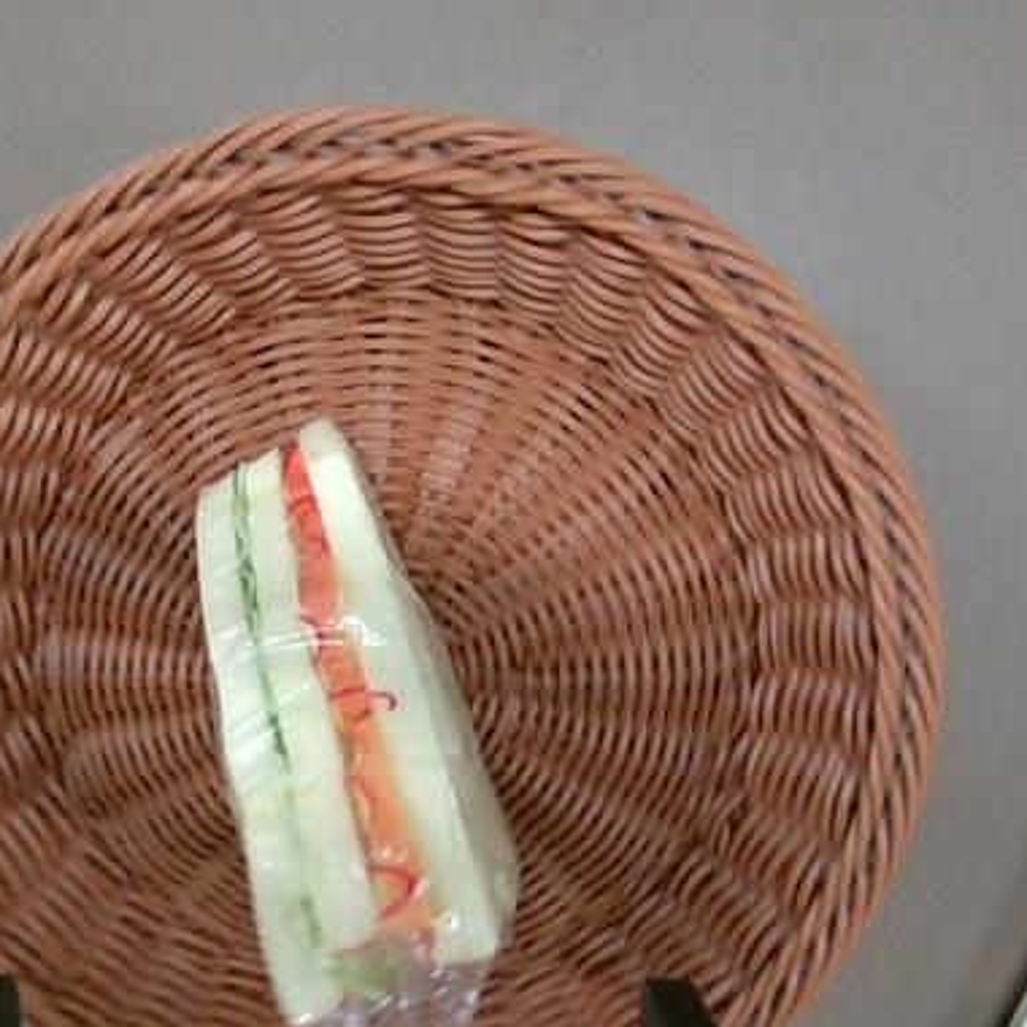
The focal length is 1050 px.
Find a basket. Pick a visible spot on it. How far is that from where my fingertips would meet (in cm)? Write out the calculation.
Where the fingertips would meet: pixel (337, 995), depth ≈ 16.3 cm
Basket: pixel (644, 495), depth ≈ 29.9 cm
Ahead = object depth - fingertip depth = 29.9 - 16.3 = 13.6 cm
Right of the fingertips ≈ 7.8 cm
Down from the fingertips ≈ -9.9 cm
Straight-line distance = √(ahead² + right² + down²) = √(13.6² + 7.8² + (-9.9)²) = 18.5 cm
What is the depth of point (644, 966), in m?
0.32
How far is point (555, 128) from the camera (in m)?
0.29
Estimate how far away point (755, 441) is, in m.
0.27
